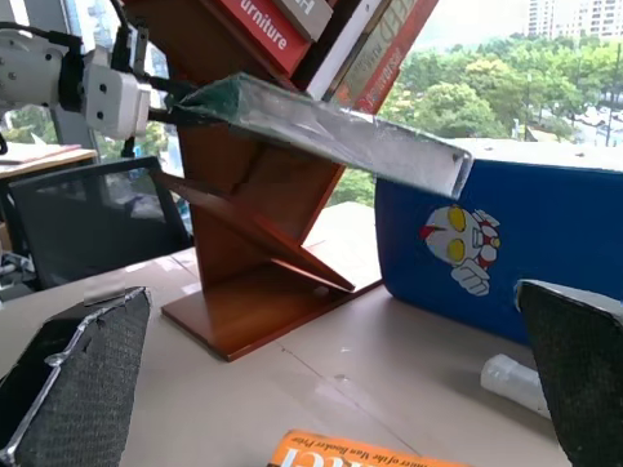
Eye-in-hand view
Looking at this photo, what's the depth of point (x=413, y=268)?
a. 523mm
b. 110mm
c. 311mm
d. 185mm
a.
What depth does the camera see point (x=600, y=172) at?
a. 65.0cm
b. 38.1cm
b.
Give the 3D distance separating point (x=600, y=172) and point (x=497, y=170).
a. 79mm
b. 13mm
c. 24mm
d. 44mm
a.
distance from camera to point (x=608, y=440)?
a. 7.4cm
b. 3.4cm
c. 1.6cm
a.
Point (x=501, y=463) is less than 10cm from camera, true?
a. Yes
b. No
b.
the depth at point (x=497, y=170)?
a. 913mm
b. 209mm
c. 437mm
c.
